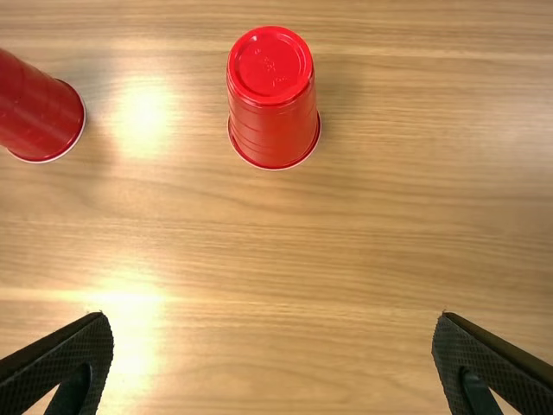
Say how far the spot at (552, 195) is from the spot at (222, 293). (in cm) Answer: 34.7
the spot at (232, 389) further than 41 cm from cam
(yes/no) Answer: no
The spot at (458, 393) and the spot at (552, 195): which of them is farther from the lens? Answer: spot at (552, 195)
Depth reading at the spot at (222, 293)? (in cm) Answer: 33.2
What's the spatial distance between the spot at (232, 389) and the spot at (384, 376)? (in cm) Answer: 14.5
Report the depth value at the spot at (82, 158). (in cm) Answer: 35.7
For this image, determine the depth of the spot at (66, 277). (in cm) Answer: 33.9
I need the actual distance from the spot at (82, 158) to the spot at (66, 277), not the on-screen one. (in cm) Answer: 12.6
